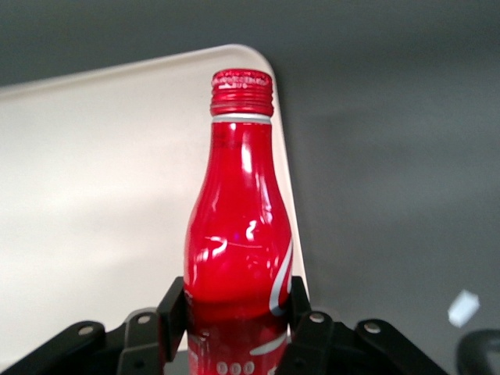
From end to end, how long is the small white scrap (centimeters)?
3.6
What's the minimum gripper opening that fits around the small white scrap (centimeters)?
2.4
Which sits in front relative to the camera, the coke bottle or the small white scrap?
coke bottle
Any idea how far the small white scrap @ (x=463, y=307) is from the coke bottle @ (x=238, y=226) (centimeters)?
28.2
